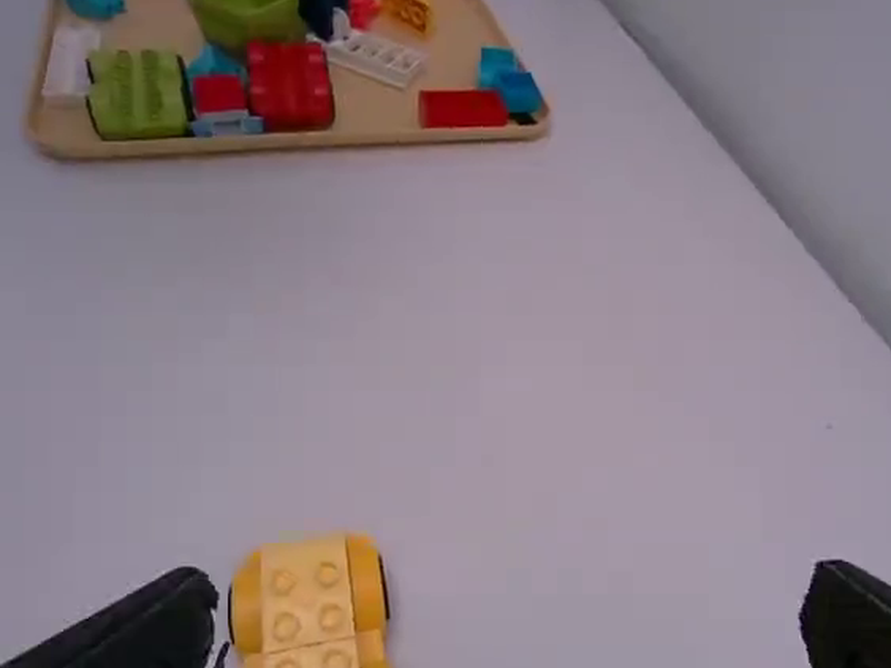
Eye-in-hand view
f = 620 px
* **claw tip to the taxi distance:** 15.9 cm
